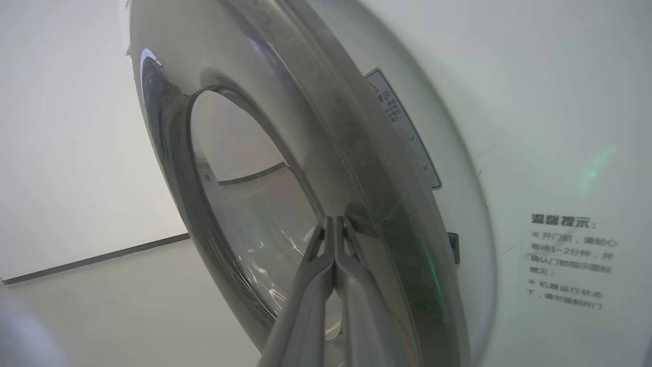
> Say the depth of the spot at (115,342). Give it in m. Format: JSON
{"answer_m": 0.808}
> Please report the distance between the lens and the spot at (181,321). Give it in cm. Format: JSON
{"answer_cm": 84.9}
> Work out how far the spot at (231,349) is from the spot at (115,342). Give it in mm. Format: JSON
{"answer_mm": 470}
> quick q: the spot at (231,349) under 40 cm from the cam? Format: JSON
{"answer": false}
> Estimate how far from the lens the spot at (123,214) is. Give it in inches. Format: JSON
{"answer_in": 50.4}
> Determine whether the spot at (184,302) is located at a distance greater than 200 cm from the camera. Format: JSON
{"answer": false}
